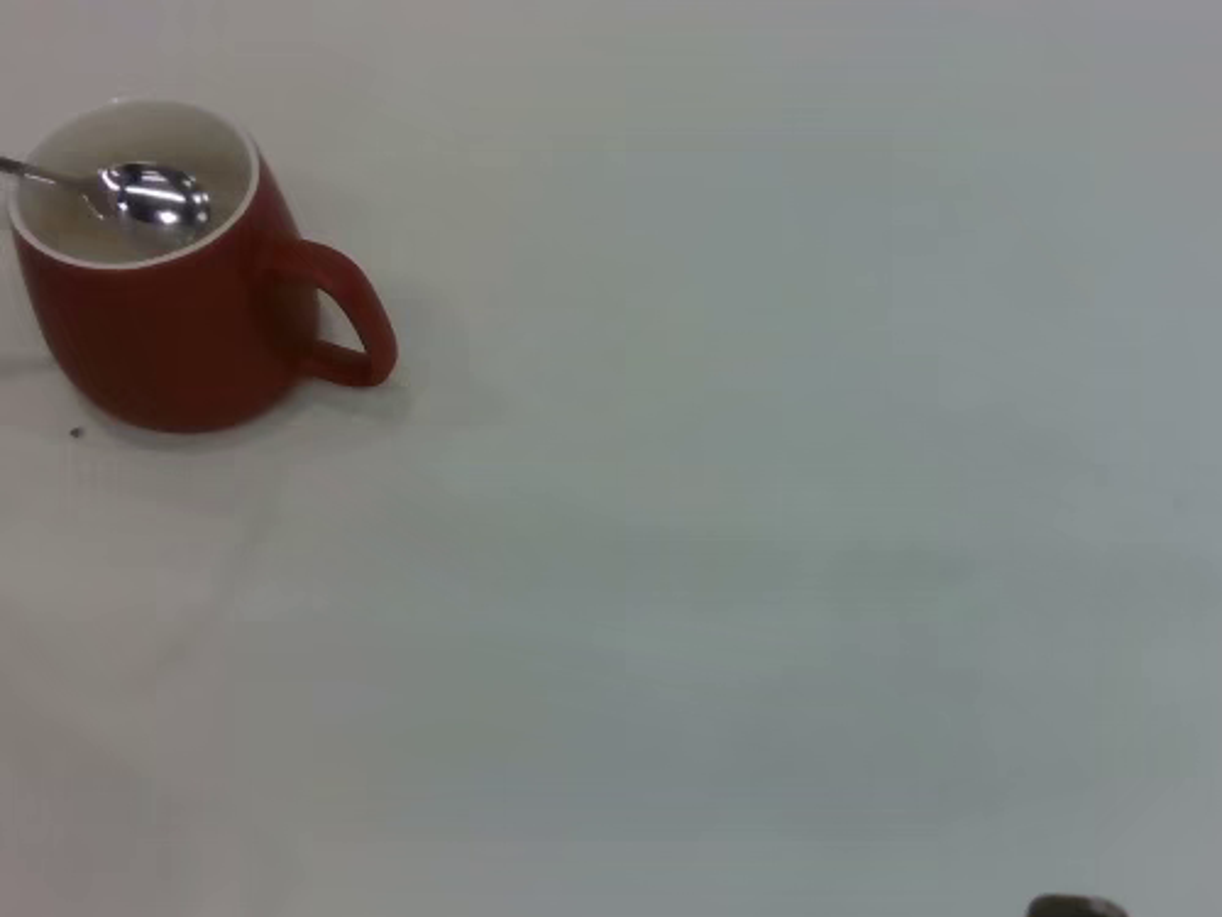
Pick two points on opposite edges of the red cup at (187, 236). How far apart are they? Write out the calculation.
Actual size: about 11.1 cm
Edges: (149, 100), (241, 422)
Apparent size = sqrt((241 - 149)^2 + (422 - 100)^2) = 335 px
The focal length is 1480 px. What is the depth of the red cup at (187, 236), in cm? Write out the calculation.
Distance = focal length * actual size / apparent size = 1480 * 11.1 / 335 = 49.0 cm
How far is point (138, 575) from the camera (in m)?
0.517
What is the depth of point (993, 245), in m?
0.621
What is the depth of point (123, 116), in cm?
50.7
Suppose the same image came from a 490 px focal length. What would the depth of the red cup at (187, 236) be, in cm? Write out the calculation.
Distance = focal length * actual size / apparent size = 490 * 11.1 / 335 = 16.2 cm
